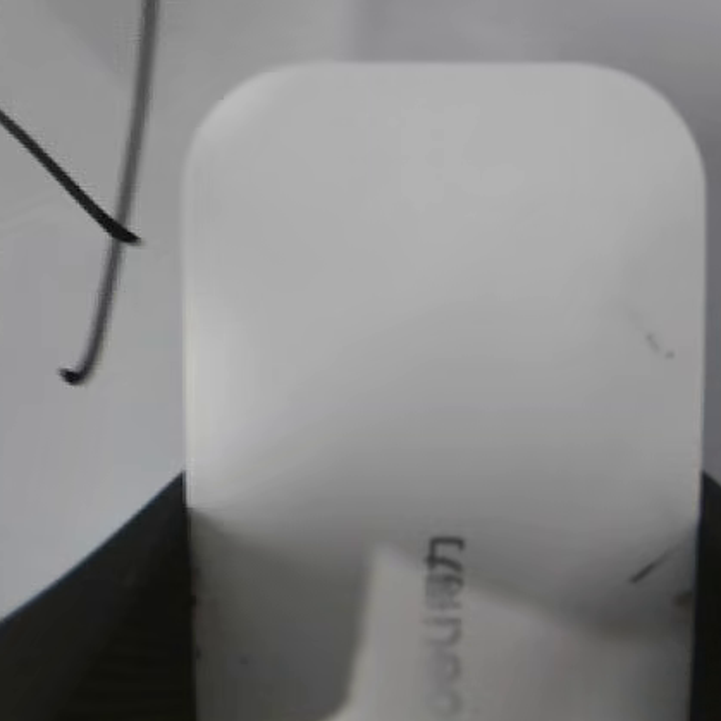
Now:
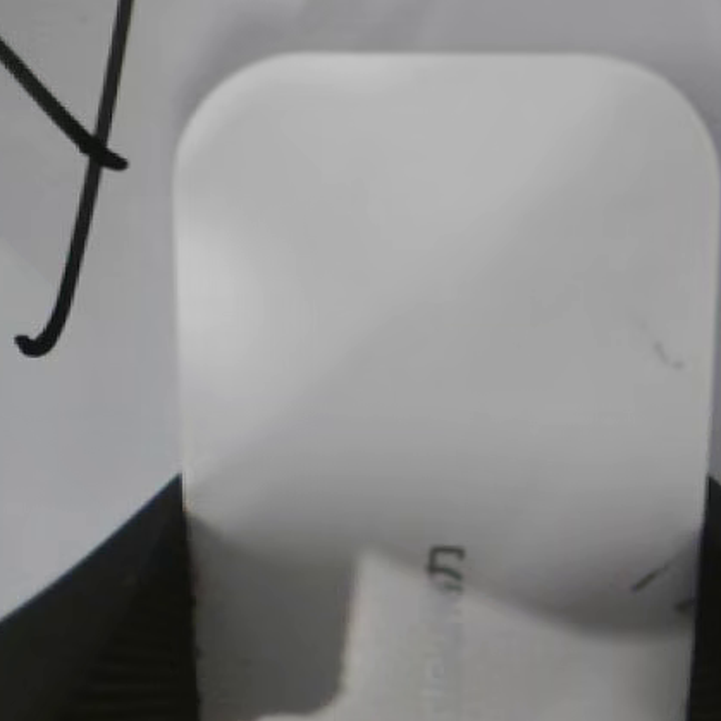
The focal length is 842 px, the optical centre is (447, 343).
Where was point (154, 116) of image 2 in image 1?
[168, 201]
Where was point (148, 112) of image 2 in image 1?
[164, 199]
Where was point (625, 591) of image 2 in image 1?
moved
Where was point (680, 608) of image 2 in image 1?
moved
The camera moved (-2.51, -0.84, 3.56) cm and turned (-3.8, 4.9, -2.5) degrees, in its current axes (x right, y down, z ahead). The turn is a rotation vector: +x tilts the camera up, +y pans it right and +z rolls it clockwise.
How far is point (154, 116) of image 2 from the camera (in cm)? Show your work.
In image 1: (168, 201)
Lens distortion: small
With the camera's turn undone = (168, 201) rotated by (3.8, -4.9, 2.5) degrees = (89, 123)
Disparity in x = 89 - 154 = -65 px
Pixels from centre = 89 - 447 = -358 px
Depth = (focal length * move right - pixels from centre * move ahead) / disparity = (842 * (-2.51) - (-358) * 3.56) / (-65) = (-2113.42 - (-1274.48)) / (-65) = -838.94 / (-65) = 12.9 cm
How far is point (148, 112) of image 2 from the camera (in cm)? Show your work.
In image 1: (164, 199)
Lens distortion: small
With the camera's turn undone = (164, 199) rotated by (3.8, -4.9, 2.5) degrees = (85, 120)
Disparity in x = 85 - 148 = -63 px
Pixels from centre = 85 - 447 = -362 px
Depth = (focal length * move right - pixels from centre * move ahead) / disparity = (842 * (-2.51) - (-362) * 3.56) / (-63) = (-2113.42 - (-1288.72)) / (-63) = -824.7 / (-63) = 13.1 cm
